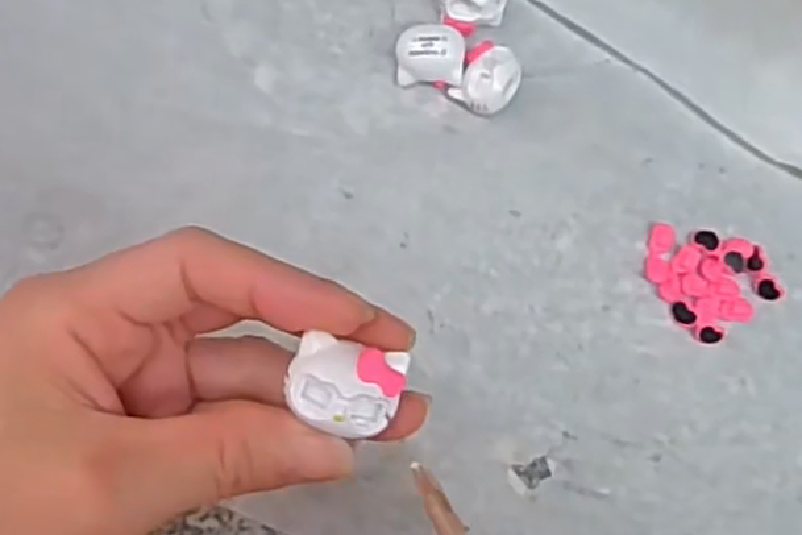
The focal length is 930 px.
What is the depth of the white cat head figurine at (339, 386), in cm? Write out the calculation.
Edges: (286, 374), (400, 402)
Physical span ≈ 2.6 cm
Apparent span = √((400 - 286)² + (402 - 374)²) = 117 px
Distance = focal length · physical span / apparent span = 930 · 2.6 / 117 = 20.7 cm
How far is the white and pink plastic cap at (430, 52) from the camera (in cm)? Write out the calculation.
Edges: (394, 54), (466, 54)
Physical span ≈ 2.8 cm
Apparent span = 466 - 394 = 72 px
Distance = focal length · physical span / apparent span = 930 · 2.8 / 72 = 36.2 cm
